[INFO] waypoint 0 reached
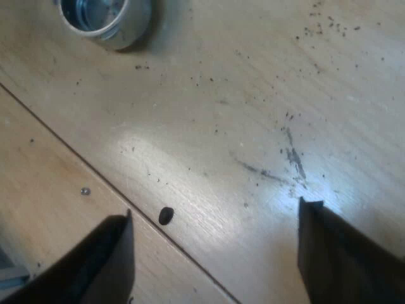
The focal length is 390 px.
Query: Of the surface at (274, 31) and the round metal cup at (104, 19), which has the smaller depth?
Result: The surface at (274, 31).
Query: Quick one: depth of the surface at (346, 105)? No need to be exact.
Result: 22cm.
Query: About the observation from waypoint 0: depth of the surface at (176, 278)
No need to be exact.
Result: 25cm.
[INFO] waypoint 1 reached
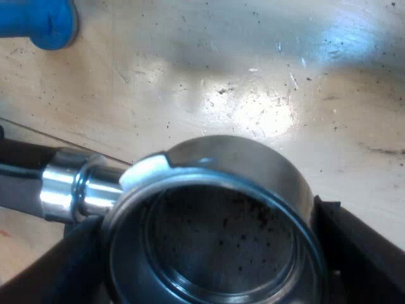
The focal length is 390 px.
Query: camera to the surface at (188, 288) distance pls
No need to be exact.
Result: 12cm.
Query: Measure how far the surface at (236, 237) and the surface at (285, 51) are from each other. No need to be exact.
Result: 16cm.
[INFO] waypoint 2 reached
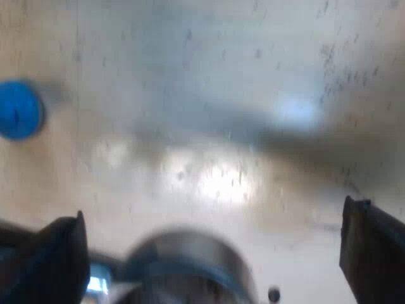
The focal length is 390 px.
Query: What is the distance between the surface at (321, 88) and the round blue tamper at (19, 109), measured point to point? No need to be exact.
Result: 24cm.
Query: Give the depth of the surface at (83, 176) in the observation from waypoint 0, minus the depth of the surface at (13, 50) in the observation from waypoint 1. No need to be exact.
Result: -6cm.
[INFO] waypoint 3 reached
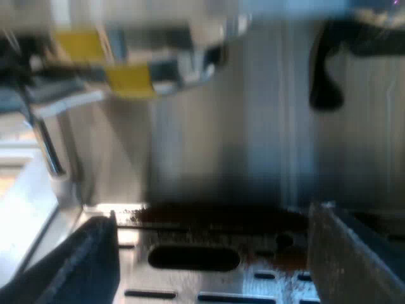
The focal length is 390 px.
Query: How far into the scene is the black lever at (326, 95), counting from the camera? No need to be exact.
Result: 14cm.
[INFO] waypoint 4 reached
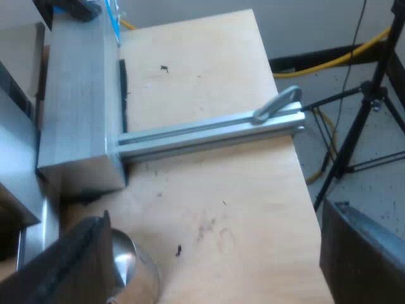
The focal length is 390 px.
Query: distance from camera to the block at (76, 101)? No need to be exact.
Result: 48cm.
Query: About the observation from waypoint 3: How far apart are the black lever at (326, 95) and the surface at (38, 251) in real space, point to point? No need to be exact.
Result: 21cm.
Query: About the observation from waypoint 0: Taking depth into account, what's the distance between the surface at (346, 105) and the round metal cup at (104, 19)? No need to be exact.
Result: 18cm.
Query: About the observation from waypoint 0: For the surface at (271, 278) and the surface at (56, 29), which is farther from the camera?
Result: The surface at (56, 29).
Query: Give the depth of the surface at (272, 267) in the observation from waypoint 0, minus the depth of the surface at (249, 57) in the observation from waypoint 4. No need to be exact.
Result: -38cm.
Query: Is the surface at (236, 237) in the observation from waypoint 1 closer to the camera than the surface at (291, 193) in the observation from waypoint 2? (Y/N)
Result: Y.
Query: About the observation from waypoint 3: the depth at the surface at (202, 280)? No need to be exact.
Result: 23cm.
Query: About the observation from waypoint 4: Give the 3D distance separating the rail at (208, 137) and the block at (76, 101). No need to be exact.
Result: 17cm.
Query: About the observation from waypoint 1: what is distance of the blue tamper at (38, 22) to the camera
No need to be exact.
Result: 29cm.
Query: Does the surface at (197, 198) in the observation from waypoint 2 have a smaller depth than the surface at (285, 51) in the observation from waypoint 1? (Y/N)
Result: N.
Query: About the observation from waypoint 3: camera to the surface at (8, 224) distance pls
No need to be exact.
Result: 29cm.
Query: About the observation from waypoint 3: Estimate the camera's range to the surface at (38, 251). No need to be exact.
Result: 26cm.
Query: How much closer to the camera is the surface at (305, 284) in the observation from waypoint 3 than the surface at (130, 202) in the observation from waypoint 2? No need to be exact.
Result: 9cm.
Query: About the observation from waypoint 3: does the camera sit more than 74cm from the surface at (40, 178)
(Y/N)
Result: N.
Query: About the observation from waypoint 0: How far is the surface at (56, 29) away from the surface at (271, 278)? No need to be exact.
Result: 25cm.
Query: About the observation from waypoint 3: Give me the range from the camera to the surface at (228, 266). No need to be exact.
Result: 23cm.
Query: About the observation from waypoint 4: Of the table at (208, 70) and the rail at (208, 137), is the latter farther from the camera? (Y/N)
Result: N.
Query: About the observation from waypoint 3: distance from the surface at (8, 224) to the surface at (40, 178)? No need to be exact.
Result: 5cm.
